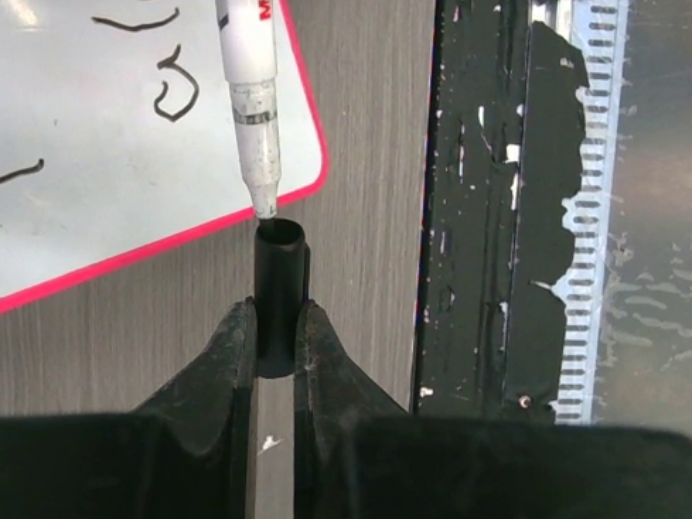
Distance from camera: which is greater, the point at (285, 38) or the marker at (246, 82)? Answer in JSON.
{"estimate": "point at (285, 38)"}

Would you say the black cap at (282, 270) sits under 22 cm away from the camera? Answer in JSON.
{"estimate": true}

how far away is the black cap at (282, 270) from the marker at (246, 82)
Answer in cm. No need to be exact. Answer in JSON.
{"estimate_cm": 4}

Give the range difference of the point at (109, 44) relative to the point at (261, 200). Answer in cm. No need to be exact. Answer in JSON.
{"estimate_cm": 15}

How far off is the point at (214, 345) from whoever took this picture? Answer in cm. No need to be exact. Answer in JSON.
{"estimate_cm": 11}

